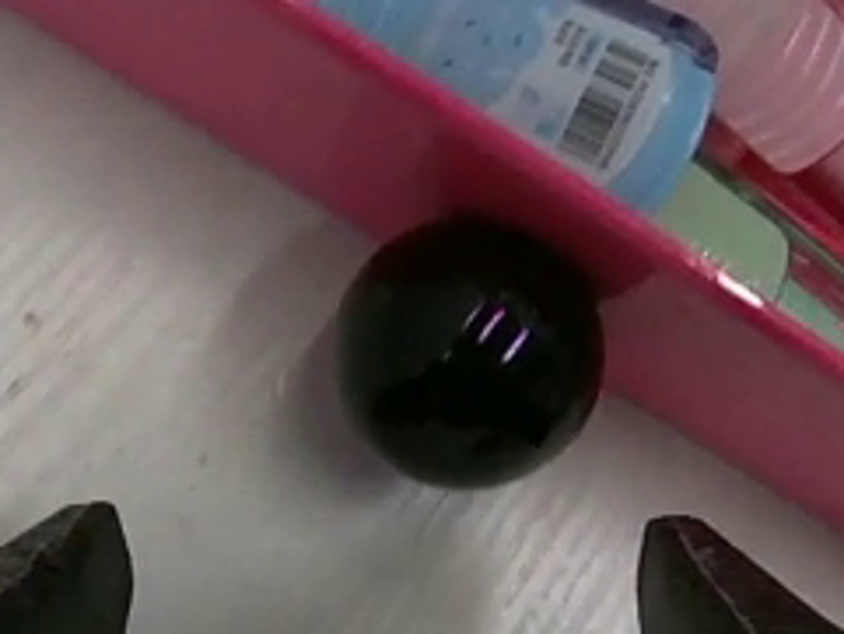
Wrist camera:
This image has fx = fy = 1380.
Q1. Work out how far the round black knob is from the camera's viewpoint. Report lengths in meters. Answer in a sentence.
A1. The camera depth at the round black knob is 0.143 meters.

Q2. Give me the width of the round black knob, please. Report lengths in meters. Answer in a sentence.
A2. The breadth of the round black knob is about 0.029 meters.

